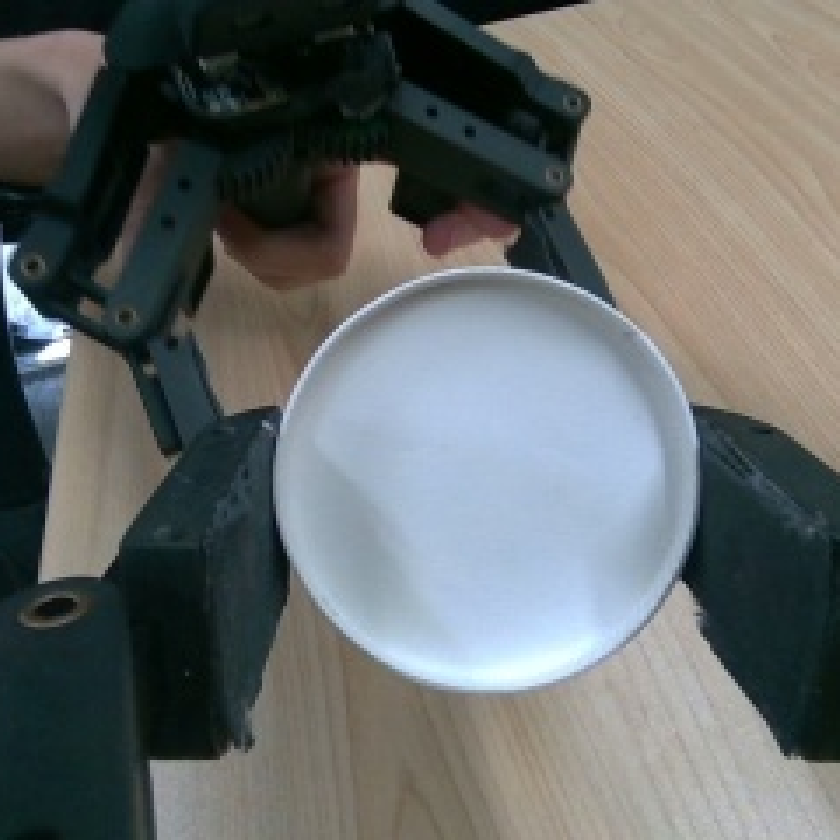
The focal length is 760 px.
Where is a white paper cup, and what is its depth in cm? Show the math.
Position in the image: (484, 484)
Edge pixels: (274, 481), (698, 481)
Size in the image = 698 - 274 = 424 px
Physical size: about 5.1 cm
Distance = focal length * physical size / size in the image = 760 * 5.1 / 424 = 9.1 cm
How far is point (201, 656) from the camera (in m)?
0.072
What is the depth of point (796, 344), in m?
0.265
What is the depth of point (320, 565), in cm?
9.2
